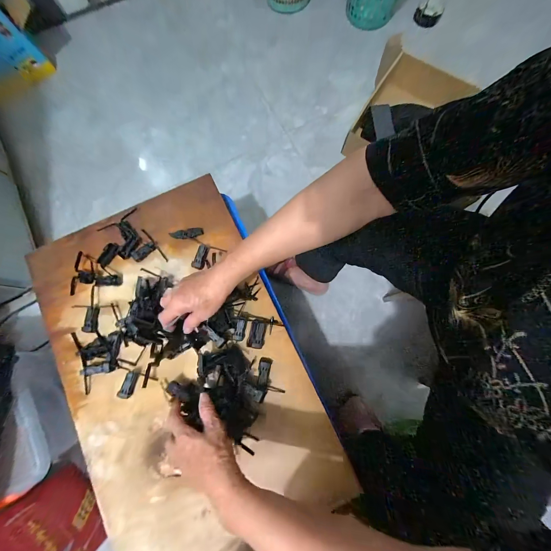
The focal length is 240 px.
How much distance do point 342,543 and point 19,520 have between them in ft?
2.404

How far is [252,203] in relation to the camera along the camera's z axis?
2.774ft

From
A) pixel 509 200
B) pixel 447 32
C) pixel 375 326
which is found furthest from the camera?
pixel 447 32

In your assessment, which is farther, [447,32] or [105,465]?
[447,32]

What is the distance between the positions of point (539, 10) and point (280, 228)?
1333mm

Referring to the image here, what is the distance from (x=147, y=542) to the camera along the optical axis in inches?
14.85

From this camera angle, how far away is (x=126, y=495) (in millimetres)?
388

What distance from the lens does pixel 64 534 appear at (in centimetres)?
53.9

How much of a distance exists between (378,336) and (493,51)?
1160mm

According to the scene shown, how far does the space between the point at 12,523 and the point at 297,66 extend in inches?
68.03

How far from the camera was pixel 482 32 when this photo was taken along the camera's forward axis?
869 millimetres

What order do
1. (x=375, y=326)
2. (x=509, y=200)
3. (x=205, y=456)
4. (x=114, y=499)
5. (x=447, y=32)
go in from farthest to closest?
(x=447, y=32), (x=375, y=326), (x=114, y=499), (x=205, y=456), (x=509, y=200)

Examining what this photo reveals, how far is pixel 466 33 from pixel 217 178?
104.3cm

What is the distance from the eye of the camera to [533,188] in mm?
223

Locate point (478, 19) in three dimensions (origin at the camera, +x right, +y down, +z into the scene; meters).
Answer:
(0.712, -0.896, 0.842)

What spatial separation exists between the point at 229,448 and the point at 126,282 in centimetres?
34.4

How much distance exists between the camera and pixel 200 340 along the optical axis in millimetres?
428

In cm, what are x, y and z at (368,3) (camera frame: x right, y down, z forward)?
(29.3, -85.9, 75.9)

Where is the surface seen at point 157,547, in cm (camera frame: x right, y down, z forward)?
(-18.4, 42.4, 37.5)

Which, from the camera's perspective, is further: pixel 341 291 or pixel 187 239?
pixel 341 291

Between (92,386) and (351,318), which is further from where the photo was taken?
(351,318)

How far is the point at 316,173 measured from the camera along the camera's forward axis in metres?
0.869

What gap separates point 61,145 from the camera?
760mm
